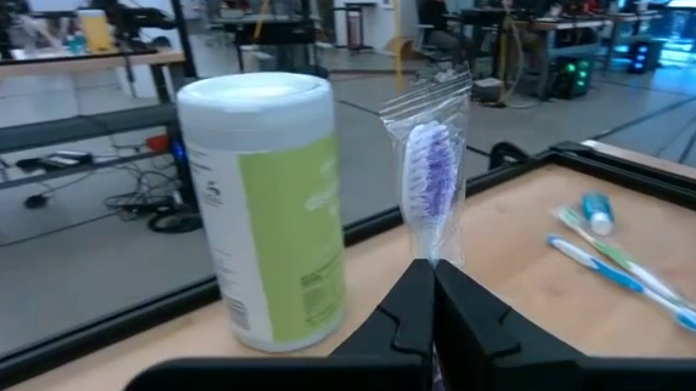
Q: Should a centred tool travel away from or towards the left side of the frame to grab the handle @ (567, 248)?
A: away from
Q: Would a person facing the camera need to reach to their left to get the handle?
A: yes
